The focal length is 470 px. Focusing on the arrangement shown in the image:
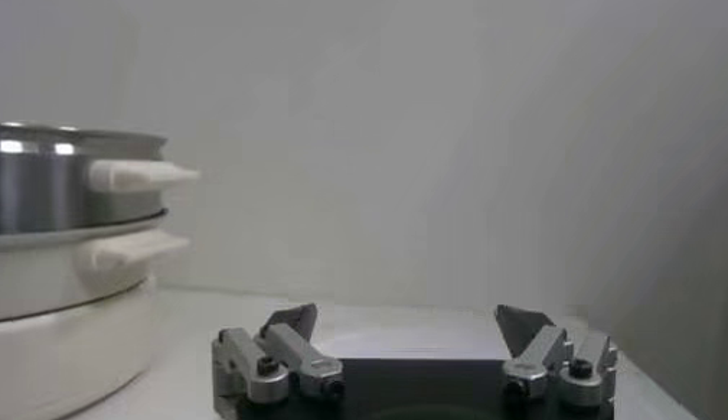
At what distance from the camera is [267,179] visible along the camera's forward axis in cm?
71.6

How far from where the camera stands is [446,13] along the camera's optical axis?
66.6 centimetres

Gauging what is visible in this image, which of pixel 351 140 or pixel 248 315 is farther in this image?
pixel 351 140

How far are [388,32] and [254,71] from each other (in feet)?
0.67

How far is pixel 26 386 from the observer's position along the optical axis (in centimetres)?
33.9

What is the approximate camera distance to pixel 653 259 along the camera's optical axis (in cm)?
68.1

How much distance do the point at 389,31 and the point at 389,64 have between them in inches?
1.85

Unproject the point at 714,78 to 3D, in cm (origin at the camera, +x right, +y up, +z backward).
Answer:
(50.2, 18.8, -64.5)

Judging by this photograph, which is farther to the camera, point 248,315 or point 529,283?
point 529,283

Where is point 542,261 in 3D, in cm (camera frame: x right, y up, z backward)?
(26.8, -7.7, -69.5)

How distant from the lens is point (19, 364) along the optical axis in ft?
1.10

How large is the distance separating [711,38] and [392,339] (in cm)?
61.5

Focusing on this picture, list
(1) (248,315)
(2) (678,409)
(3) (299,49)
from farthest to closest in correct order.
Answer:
(3) (299,49) > (1) (248,315) > (2) (678,409)

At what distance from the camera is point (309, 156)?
70.6 centimetres

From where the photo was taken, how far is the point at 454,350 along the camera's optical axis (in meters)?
0.53

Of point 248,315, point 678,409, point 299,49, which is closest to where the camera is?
point 678,409

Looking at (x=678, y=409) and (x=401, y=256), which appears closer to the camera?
(x=678, y=409)

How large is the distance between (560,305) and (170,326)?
54.3 cm

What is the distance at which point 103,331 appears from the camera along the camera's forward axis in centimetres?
38.3

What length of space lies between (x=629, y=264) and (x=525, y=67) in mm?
331

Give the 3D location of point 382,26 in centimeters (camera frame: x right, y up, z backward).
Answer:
(2.8, 26.4, -67.6)

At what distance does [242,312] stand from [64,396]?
293 millimetres

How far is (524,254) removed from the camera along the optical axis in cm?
69.6
